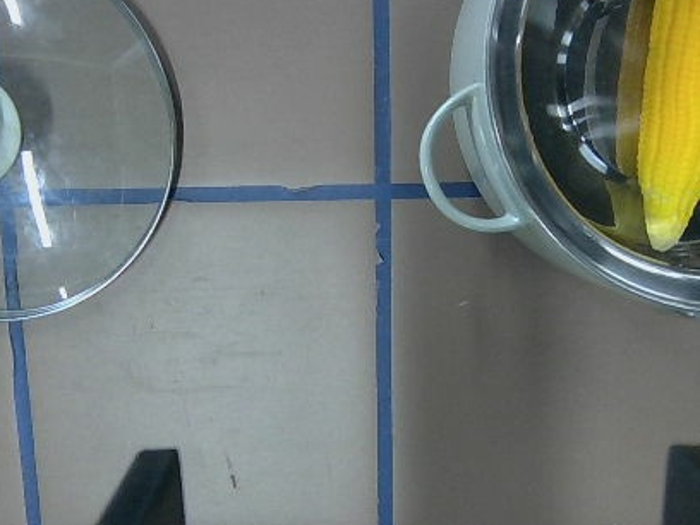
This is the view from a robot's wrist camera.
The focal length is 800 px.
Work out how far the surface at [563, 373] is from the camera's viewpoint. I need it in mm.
Approx. 502 mm
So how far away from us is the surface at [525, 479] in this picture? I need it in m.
Approx. 0.509 m
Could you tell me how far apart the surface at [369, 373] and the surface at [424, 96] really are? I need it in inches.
Approx. 6.8 in
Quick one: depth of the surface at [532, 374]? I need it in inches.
Approx. 19.8 in
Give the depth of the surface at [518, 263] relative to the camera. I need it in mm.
Approx. 495 mm
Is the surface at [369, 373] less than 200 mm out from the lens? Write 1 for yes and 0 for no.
0
